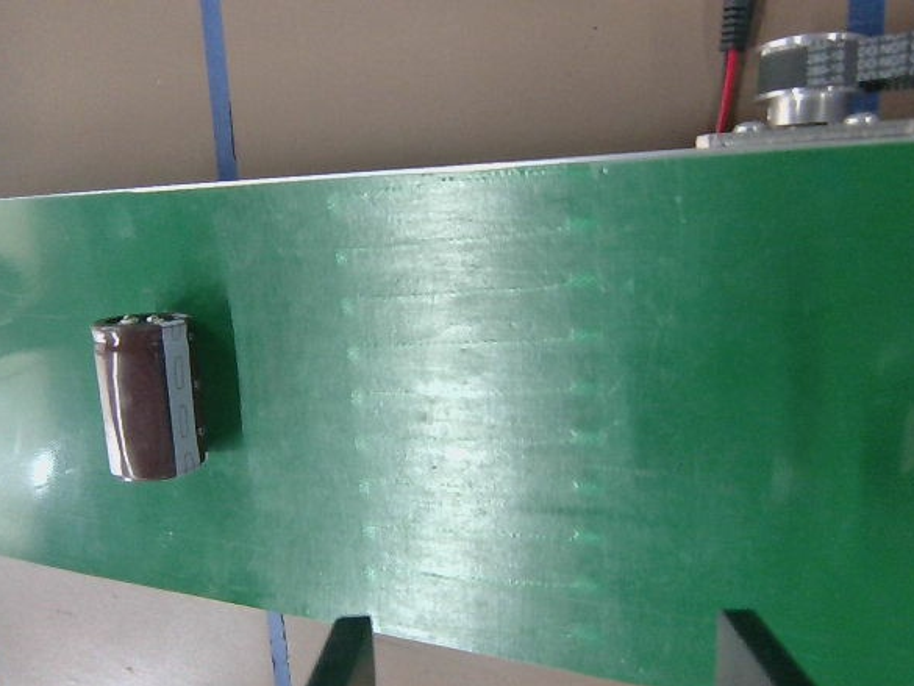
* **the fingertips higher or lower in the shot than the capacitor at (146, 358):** Lower.
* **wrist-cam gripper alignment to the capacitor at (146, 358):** 12.4cm left, then 5.7cm up.
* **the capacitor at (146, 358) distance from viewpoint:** 23.5cm.
